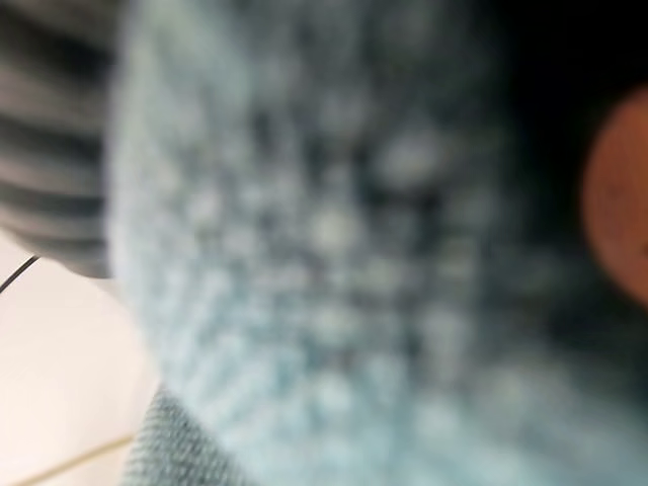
<question>Next, the distance between the surface at (137, 181) and the surface at (245, 108). [millimetres] No need to be exact.</question>
<answer>~40 millimeters.</answer>
<question>Next, the distance between the surface at (332, 128) and the surface at (456, 55). [millimetres] No need to be exact.</question>
<answer>~24 millimeters.</answer>
<question>Next, the distance between the surface at (294, 362) and the surface at (186, 281). [millimetres] No need to be exact.</question>
<answer>~38 millimeters.</answer>
<question>Tell me which of the surface at (456, 55) and the surface at (137, 181) sits nearer to the lens.</question>
<answer>The surface at (456, 55).</answer>
